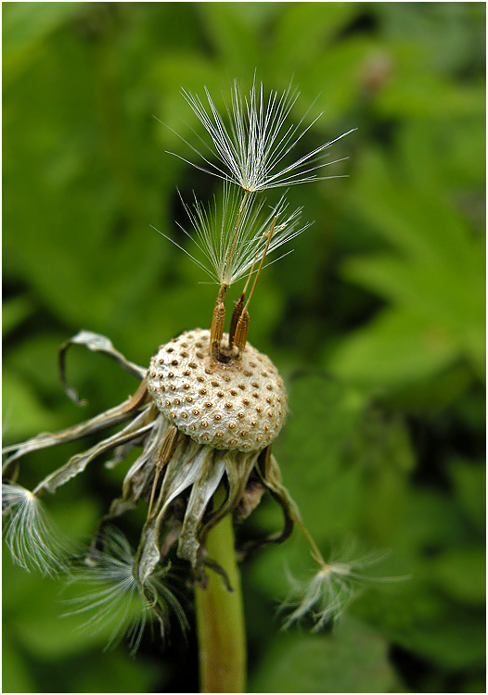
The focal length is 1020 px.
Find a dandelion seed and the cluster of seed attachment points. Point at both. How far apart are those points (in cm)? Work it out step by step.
Dandelion seed: pixel (257, 139), depth ≈ 6.4 cm
Cluster of seed attachment points: pixel (218, 393), depth ≈ 5.9 cm
Difference across the image ≈ 1.6 cm
Depth difference = 6.4 - 5.9 = 0.5 cm
Straight-line distance = sqrt(difference across the image^2 + depth difference^2) = sqrt(1.6^2 + 0.5^2) = 1.7 cm
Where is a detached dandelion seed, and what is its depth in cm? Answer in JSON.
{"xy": [331, 589], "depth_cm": 6.9}
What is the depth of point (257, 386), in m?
0.060
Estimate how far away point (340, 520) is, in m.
0.096
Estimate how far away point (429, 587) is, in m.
0.099
